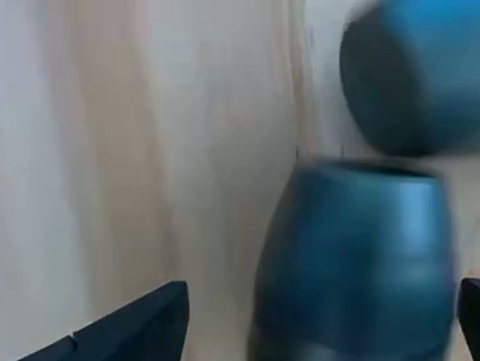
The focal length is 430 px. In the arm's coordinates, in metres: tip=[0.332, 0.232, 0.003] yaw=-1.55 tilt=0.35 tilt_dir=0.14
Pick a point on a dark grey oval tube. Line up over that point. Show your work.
Dark grey oval tube: at (352, 317)
Going straight down, the gripper lands at: (334, 303)
Gap right in the image ≈ 0.001 m
Gap up in the image ≈ 0.003 m
Image right, in the arm's axes = (cos(yaw), sin(yaw)) = (cos(-1.55), sin(-1.55)) = (0.021, -1.000)
Image up, in the arm's axes = (-sin(yaw), cos(yaw)) = (1.000, 0.021)
Move = gap right × image right + gap up × image up = 0.001 × (0.021, -1.000) + 0.003 × (1.000, 0.021) = (0.003, -0.001) m
Target = tip + move = (0.332, 0.232) + (0.003, -0.001) = (0.335, 0.231) m
Distance to move = √(0.003² + (-0.001)²) = 0.003 m
Already lined up (within 0.02 m)? 0.003 < 0.02, so yes
